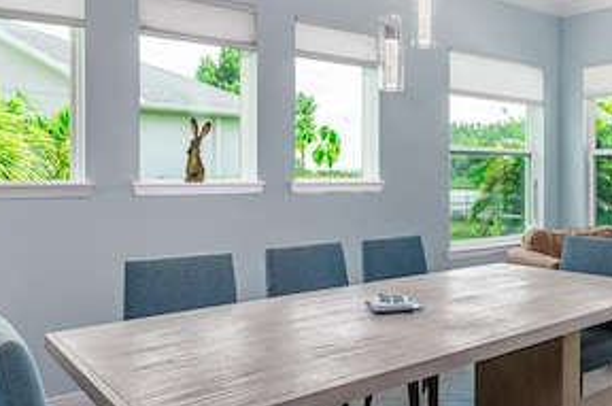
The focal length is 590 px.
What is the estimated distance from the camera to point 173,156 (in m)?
3.71

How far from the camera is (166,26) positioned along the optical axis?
11.8 ft

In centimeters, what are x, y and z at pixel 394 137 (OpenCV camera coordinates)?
(67, -49, 434)

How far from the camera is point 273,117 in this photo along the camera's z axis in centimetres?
386

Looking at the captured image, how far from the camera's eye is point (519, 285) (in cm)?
258

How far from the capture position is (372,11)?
4.21 metres

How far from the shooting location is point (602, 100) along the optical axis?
16.5 feet

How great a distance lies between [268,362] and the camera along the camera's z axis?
1.71 m

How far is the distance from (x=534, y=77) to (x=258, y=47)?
2.76 m

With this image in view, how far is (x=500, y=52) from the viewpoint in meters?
4.90

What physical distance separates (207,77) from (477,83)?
2260mm

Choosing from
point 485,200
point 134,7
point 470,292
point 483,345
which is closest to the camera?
point 483,345

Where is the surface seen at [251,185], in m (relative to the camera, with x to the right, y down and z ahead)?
(-0.29, -0.11, 3.79)

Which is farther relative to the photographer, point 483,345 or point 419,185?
point 419,185

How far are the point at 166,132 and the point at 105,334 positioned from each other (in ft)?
5.86

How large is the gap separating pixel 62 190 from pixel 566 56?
14.3 ft

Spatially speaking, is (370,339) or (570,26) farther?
(570,26)

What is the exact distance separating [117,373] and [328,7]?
3000 millimetres

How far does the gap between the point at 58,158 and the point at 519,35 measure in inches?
147

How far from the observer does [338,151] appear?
4206 millimetres

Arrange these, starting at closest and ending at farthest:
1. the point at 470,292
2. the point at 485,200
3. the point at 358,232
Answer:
1. the point at 470,292
2. the point at 358,232
3. the point at 485,200

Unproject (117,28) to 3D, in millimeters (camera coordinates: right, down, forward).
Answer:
(-955, -944, 3463)

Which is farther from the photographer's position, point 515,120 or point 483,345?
point 515,120
